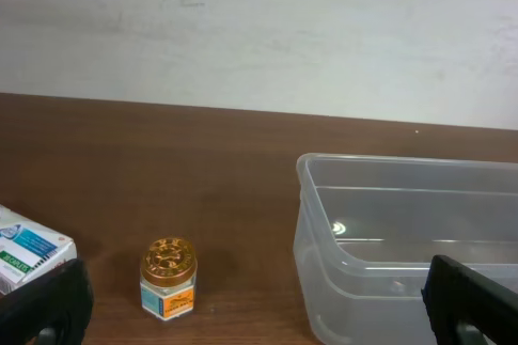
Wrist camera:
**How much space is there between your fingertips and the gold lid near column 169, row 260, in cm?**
17.0cm

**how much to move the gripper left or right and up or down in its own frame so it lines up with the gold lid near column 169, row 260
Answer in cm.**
left 6.6cm, down 10.5cm

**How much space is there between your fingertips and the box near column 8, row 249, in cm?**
25.3cm

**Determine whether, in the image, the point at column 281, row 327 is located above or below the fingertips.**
below

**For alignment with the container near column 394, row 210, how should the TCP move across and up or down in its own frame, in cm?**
right 13.3cm, down 13.3cm

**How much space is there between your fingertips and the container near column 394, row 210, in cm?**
28.8cm

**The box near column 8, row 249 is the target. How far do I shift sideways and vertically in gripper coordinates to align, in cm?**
left 19.1cm, down 10.6cm

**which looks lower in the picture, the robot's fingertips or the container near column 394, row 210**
the robot's fingertips

